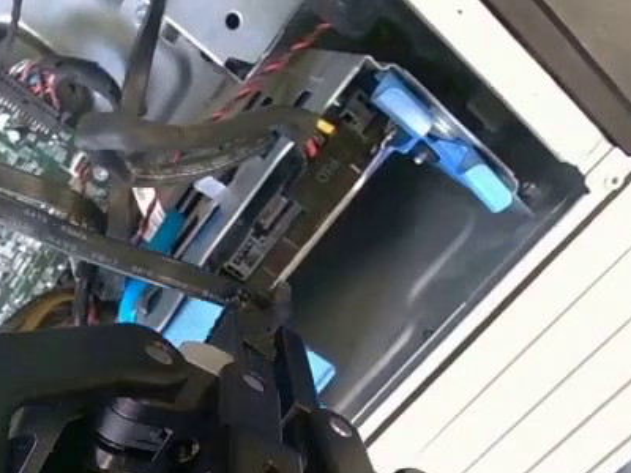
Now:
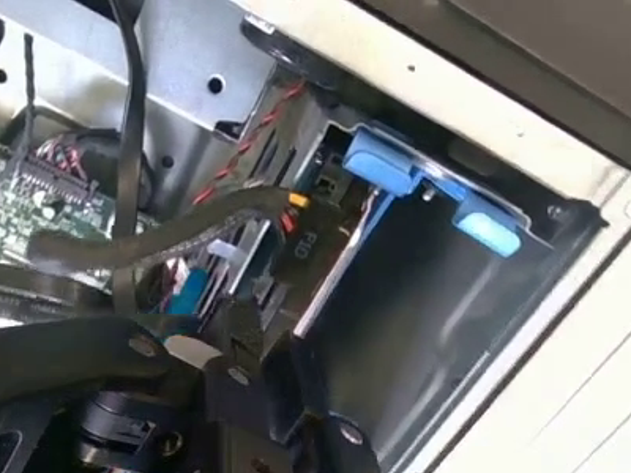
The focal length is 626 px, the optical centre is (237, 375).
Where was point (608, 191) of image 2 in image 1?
[594, 161]
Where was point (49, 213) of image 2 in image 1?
[14, 137]
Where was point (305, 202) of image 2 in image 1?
[332, 130]
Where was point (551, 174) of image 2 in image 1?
[552, 136]
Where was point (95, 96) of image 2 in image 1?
[78, 26]
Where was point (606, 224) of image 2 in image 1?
[587, 191]
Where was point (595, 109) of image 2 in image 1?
[598, 83]
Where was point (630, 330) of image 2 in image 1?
[531, 340]
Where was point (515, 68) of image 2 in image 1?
[543, 31]
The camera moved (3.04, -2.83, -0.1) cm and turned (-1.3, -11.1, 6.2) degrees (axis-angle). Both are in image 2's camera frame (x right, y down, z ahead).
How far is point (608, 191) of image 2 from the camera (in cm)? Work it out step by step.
In image 1: (594, 161)
Lens distortion: small
With the camera's turn undone = (594, 161) rotated by (1.3, 11.1, -6.2) degrees = (750, 62)
Parallax in x = 750 - 608 = 142 px
Pixels from centre = 750 - 237 = 513 px
Depth = (focal length * move right - pixels from centre * move ahead) / parallax = (626 * 3.04 - 513 * (-0.1)) / 142 = (1903.04 - (-51.3)) / 142 = 1954.34 / 142 = 13.8 cm
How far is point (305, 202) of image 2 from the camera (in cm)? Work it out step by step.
In image 1: (332, 130)
Lens distortion: small
With the camera's turn undone = (332, 130) rotated by (1.3, 11.1, -6.2) degrees = (433, 86)
Parallax in x = 433 - 305 = 128 px
Pixels from centre = 433 - 237 = 196 px
Depth = (focal length * move right - pixels from centre * move ahead) / parallax = (626 * 3.04 - 196 * (-0.1)) / 128 = (1903.04 - (-19.6)) / 128 = 1922.64 / 128 = 15.0 cm
